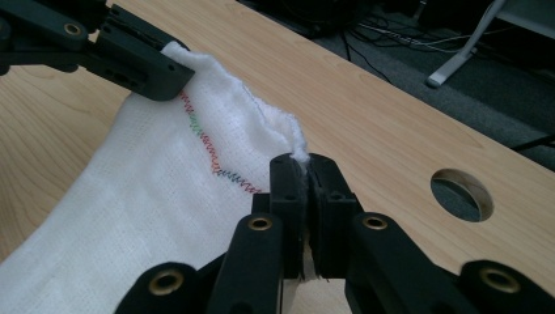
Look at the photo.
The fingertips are 92 mm off the work surface.
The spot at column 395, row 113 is 0 mm above the work surface.
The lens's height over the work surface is 185 mm.
